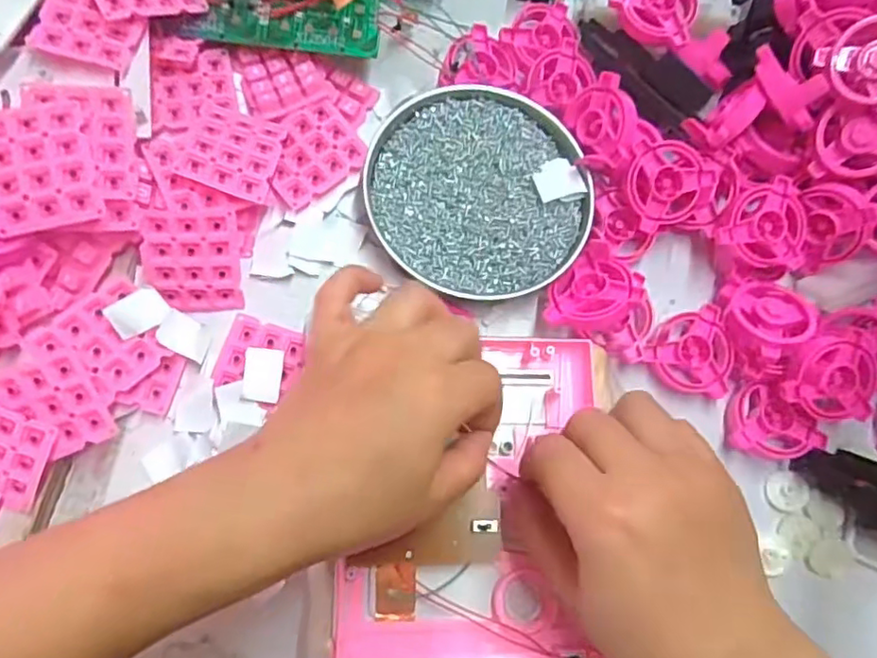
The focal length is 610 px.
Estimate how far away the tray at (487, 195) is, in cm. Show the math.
Edges: (362, 192), (595, 192)
True span ~ 14.3 cm
Span in the image = 595 - 362 = 233 px
Distance = focal length * true span / span in the image = 610 * 14.3 / 233 = 37.4 cm
